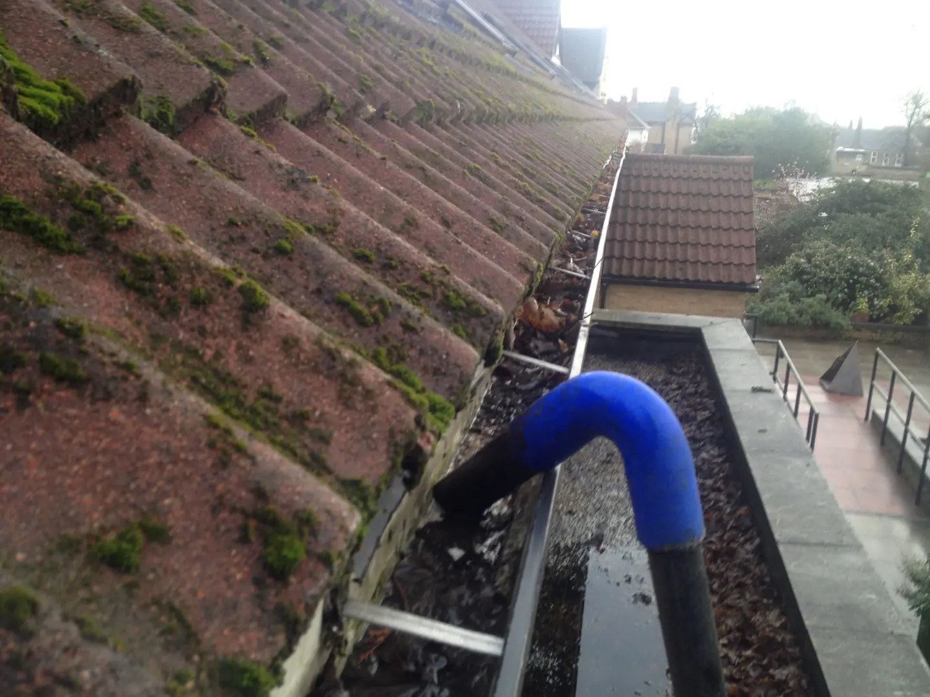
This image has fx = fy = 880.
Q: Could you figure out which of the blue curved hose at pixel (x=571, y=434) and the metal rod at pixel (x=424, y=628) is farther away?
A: The blue curved hose.
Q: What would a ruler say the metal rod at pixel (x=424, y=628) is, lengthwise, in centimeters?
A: Approximately 12.0 cm.
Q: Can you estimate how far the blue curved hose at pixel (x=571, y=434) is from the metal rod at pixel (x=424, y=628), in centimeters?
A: Approximately 21.1 cm.
